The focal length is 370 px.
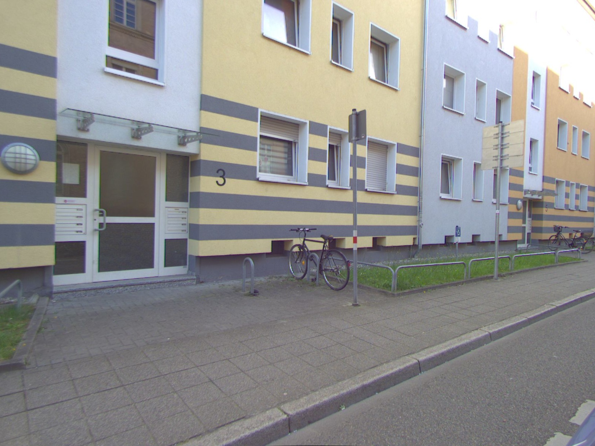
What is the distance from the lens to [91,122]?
5.60 m

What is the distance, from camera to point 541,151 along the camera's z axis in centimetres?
1566

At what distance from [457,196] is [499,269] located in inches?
160

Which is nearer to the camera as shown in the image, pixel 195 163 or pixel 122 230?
pixel 122 230

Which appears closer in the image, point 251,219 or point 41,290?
point 41,290

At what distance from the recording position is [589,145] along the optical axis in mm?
19416

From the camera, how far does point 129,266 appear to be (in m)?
6.39

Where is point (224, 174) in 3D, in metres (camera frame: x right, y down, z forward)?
(-1.33, -0.85, 6.81)

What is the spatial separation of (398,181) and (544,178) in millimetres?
10085

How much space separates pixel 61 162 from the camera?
5.70m

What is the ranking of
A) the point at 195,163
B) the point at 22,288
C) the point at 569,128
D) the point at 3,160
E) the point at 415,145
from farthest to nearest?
the point at 569,128 > the point at 415,145 > the point at 195,163 > the point at 22,288 > the point at 3,160

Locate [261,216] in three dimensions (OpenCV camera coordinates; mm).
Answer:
(-705, -132, 7435)

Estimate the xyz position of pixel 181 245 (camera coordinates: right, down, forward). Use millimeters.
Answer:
(-2146, 409, 6990)

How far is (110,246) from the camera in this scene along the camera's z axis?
6.14 metres

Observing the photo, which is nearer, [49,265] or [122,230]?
[49,265]

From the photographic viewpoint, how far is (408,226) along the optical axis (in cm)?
1051

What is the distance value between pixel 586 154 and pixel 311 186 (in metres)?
18.6

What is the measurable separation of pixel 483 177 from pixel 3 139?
13.2 m

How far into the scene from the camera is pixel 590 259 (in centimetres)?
1239

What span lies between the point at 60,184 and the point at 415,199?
8.58m

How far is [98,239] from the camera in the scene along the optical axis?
6037 mm

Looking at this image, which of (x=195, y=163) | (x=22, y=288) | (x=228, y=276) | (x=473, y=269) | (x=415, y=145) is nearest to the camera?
(x=22, y=288)

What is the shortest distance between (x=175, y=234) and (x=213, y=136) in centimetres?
184
